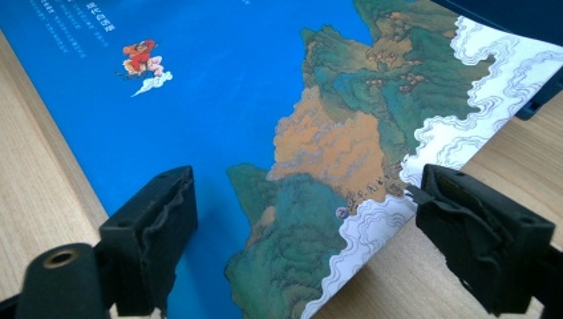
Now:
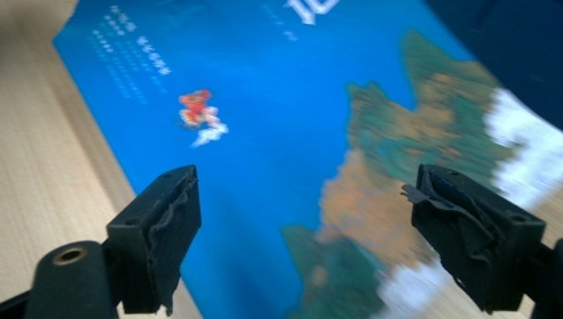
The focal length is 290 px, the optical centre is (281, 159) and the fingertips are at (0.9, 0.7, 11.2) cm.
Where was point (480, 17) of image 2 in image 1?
out of view
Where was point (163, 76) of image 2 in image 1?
[107, 32]
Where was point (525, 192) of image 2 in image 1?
[504, 104]
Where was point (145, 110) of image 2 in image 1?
[84, 65]
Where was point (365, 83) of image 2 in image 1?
[318, 26]
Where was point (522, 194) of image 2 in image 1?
[501, 107]
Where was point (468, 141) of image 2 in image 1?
[432, 66]
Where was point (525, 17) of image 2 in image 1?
out of view
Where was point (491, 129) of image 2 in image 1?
[456, 52]
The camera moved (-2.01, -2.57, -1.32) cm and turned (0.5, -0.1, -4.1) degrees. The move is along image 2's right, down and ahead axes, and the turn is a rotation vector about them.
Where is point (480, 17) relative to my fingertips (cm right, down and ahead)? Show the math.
Same point in image 1: out of view, so can't triangulate
Depth by eye ≈ 15.9 cm
Right of the camera ≈ 11.1 cm
Down from the camera ≈ -7.8 cm
Offset = (right, down, depth) - fingertips = (11.1, -7.8, 15.9) - (0.9, 0.7, 11.2) = (10.2, -8.5, 4.7) cm
Between the fingers? no
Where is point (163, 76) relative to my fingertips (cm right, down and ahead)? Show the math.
Same point in image 1: (107, 32)
Lens distortion: small
Corrected for the turn = (107, 32) rotated by (-0.5, 0.1, 4.1) degrees = (118, 23)
Disparity in y = 23 - 76 = -53 px
Pixels from centre = 23 - 159 = -136 px
Depth = (focal length × move down - pixels from centre × move ahead) / disparity = (290 × (-2.57) - (-136) × (-1.32)) / (-53) = (-745.3 - 179.52) / (-53) = -924.82 / (-53) = 17.4 cm
Right of the camera = (x - centre x) × depth / focal length = (163 - 281) × 17.4 / 290 = -7.1 cm
Down from the camera = (y - centre y) × depth / focal length = (76 - 159) × 17.4 / 290 = -5.0 cm
Offset = (right, down, depth) - fingertips = (-7.1, -5.0, 17.4) - (0.9, 0.7, 11.2) = (-8.0, -5.7, 6.2) cm
Between the fingers? no
